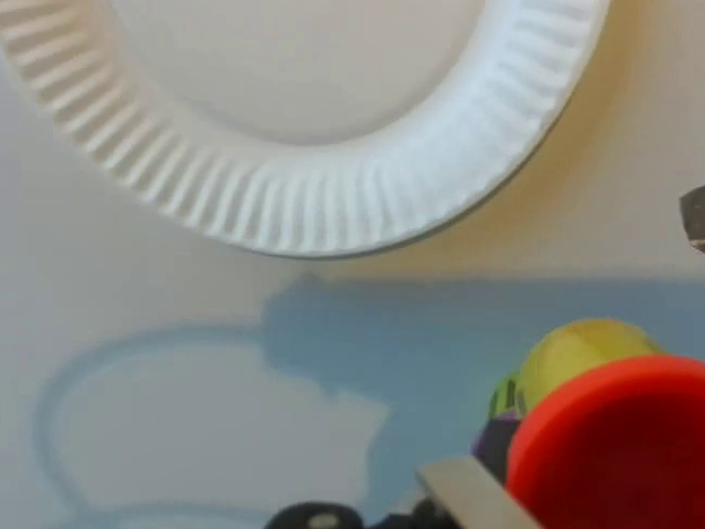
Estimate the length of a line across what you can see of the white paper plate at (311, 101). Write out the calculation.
Actual size ≈ 18.8 cm
Edge pixels: (43, 109), (560, 109)
Size in pixels = 560 - 43 = 517 px
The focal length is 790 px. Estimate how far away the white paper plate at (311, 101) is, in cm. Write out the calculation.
Distance from the camera = focal length * actual size / size in pixels = 790 * 18.8 / 517 = 28.7 cm
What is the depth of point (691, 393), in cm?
12.9
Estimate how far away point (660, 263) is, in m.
0.317
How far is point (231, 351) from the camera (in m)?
0.349
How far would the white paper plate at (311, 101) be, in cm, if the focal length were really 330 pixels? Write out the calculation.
Distance from the camera = focal length * actual size / size in pixels = 330 * 18.8 / 517 = 12.0 cm
